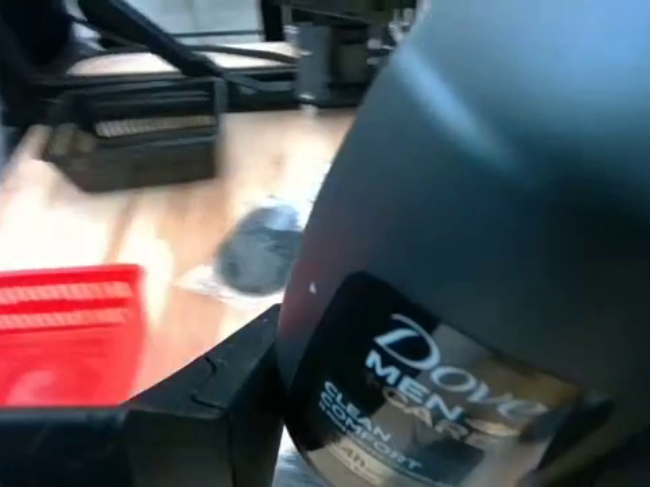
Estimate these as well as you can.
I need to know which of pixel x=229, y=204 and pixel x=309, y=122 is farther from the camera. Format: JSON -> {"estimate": "pixel x=309, y=122"}
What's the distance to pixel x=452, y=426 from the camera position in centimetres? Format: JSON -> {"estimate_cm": 6.0}
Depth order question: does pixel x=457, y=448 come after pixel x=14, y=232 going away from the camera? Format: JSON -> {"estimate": false}
